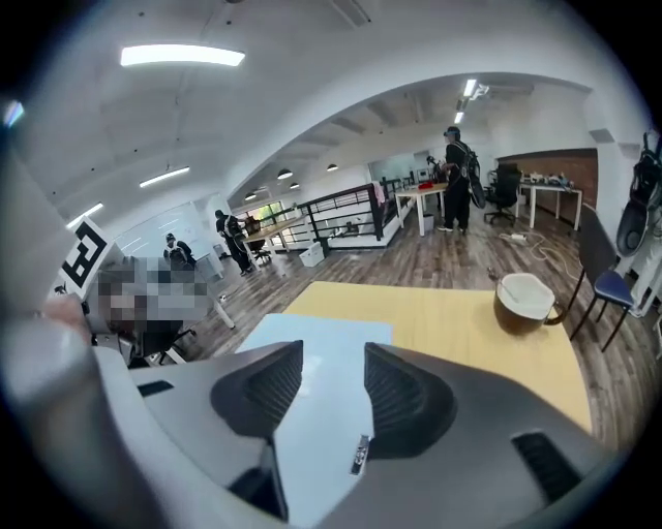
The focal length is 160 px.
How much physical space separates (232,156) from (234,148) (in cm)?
26.8

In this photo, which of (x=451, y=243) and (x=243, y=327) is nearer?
(x=243, y=327)

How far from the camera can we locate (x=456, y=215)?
2111mm

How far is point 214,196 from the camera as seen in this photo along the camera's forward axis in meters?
4.128

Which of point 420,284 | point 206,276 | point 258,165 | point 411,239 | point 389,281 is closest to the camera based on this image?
point 420,284

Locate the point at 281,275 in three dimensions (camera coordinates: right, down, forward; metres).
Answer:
(-0.901, 0.171, 2.652)

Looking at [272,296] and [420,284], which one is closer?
[420,284]

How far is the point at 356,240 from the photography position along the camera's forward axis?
281.9 centimetres

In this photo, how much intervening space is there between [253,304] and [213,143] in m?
4.719

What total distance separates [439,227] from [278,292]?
2939 millimetres

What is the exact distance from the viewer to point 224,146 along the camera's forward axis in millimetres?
3268

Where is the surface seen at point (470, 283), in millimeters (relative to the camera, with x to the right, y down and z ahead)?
(1287, 169, 1185)

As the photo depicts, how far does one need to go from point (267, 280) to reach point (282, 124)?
2.920 m

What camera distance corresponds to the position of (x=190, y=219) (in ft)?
11.707

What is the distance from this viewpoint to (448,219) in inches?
86.28

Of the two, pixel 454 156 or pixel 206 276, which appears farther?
pixel 206 276

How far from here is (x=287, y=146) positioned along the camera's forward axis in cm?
247.6

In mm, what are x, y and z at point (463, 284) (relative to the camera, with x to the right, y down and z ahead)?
(1225, 179, 1206)

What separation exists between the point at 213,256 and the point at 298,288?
3.620 meters

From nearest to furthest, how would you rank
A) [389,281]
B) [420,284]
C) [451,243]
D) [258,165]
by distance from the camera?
[420,284]
[389,281]
[451,243]
[258,165]

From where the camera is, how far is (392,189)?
333.1 cm

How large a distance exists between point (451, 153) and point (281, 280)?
333.0cm

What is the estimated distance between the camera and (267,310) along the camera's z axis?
1826 millimetres
